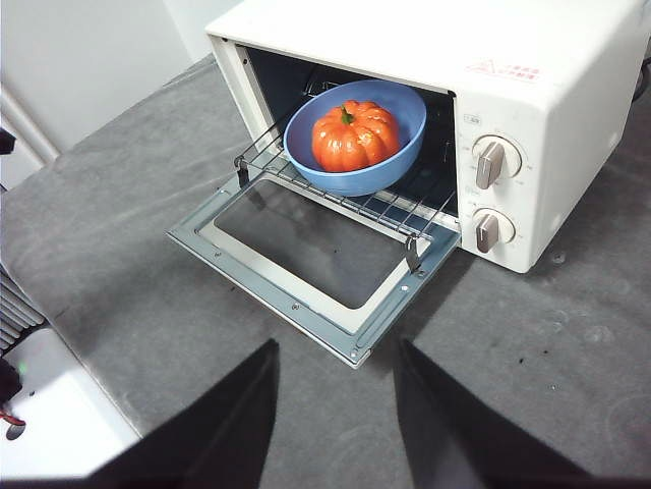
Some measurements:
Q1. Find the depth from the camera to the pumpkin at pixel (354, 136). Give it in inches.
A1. ~16 inches

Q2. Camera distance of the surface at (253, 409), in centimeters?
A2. ~9 centimeters

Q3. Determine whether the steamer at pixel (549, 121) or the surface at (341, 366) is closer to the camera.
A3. the steamer at pixel (549, 121)

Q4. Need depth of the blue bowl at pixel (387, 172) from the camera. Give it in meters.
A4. ~0.39 meters

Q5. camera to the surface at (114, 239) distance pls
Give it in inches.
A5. ~24 inches

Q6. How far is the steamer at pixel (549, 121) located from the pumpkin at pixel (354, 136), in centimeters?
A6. ~17 centimeters

